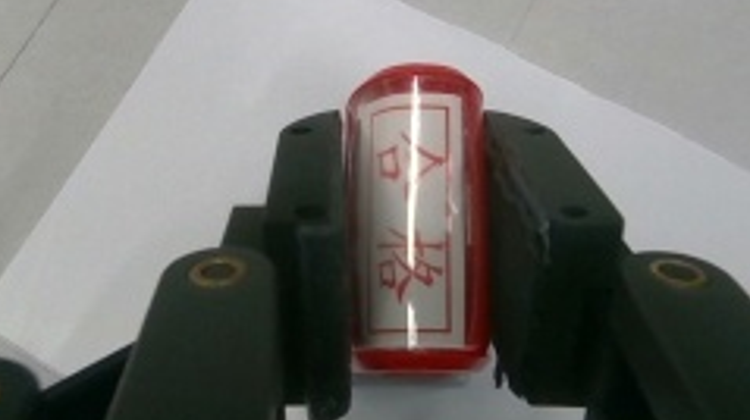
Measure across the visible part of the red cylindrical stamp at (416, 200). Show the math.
Real size ≈ 4.8 cm
Endpoints: (412, 63), (423, 370)
Apparent size = sqrt((423 - 412)^2 + (370 - 63)^2) = 307 px
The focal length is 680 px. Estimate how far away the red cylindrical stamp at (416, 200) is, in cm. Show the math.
Distance from the camera = focal length * real size / apparent size = 680 * 4.8 / 307 = 10.6 cm
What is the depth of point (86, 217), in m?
0.136
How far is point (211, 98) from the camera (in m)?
0.141
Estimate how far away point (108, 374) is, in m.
0.077
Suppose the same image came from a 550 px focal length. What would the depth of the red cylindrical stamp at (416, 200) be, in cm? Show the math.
Distance from the camera = focal length * real size / apparent size = 550 * 4.8 / 307 = 8.6 cm
